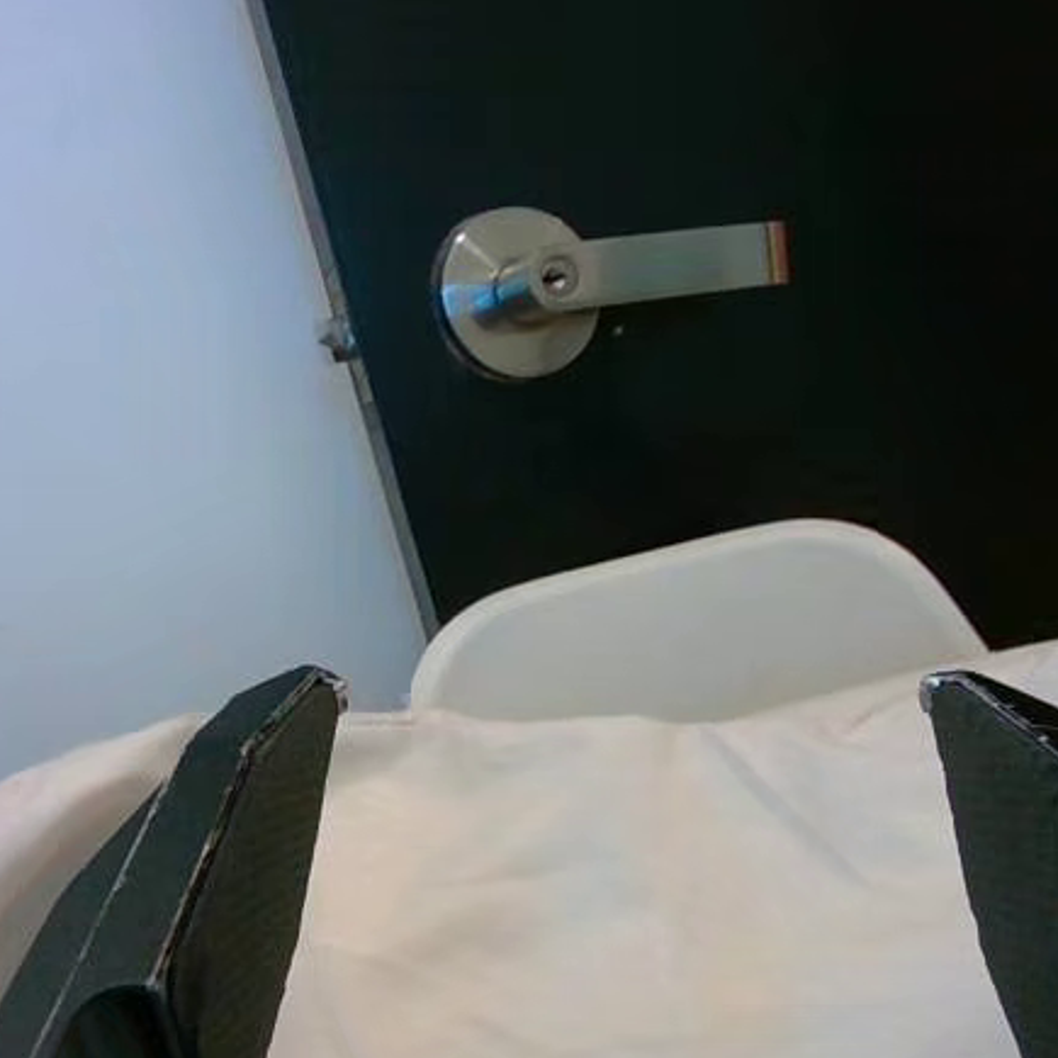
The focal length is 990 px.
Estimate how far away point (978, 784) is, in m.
0.10
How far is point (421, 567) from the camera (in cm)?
43.0
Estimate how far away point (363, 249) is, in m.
0.40
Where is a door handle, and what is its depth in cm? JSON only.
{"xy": [526, 285], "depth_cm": 39.2}
